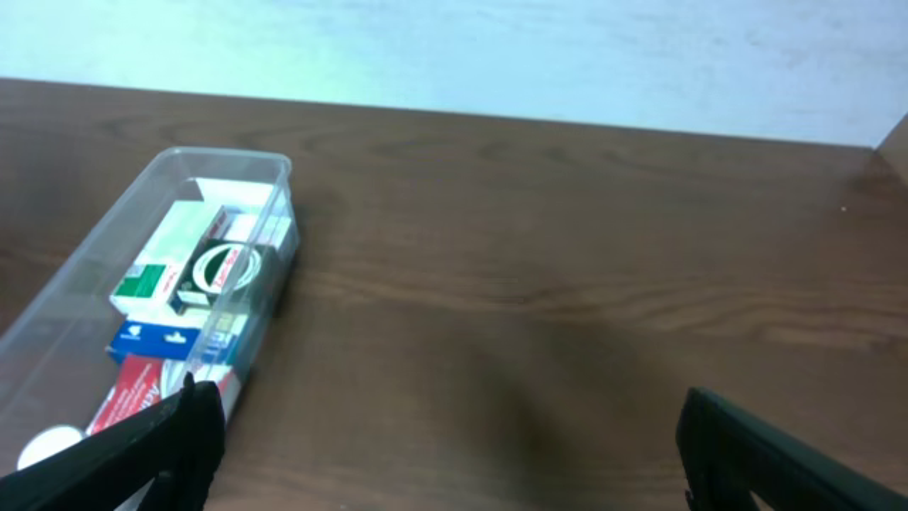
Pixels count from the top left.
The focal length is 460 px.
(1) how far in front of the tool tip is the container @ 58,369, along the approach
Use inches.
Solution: around 8.1 inches
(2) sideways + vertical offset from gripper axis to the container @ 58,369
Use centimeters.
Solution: left 30.1 centimeters, then down 15.5 centimeters
